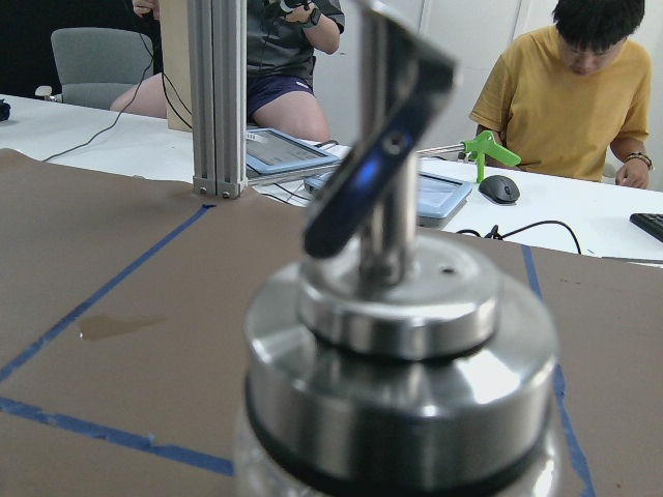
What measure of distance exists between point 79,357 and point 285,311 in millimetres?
275

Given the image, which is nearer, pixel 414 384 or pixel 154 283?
pixel 414 384

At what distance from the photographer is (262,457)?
6.03 inches

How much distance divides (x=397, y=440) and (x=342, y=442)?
0.60 inches

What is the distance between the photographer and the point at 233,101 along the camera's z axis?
575 mm

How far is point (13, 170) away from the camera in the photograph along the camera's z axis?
2.215 ft

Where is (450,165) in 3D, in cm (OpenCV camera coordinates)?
(28.7, -20.0, 117.2)

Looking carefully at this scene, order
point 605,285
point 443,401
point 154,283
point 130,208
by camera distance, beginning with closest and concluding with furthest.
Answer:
point 443,401, point 154,283, point 605,285, point 130,208

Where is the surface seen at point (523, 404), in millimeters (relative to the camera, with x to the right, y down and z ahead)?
(53, 44, 133)

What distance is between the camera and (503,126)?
4.941 feet

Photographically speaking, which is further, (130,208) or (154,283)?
(130,208)

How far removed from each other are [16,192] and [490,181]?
34.28 inches

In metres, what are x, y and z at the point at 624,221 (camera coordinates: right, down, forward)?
(0.594, -0.053, 0.974)

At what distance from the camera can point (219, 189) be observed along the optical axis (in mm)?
633

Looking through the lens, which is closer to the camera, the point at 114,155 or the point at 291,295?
the point at 291,295

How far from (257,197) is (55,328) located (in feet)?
1.038

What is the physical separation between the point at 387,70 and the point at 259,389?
0.098m

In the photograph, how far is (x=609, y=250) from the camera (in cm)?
84.7

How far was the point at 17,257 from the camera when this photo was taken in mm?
475

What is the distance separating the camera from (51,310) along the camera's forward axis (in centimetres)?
40.5

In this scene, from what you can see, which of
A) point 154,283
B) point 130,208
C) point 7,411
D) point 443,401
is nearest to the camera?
point 443,401

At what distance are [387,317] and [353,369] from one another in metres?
0.018

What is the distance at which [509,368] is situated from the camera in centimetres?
13.7
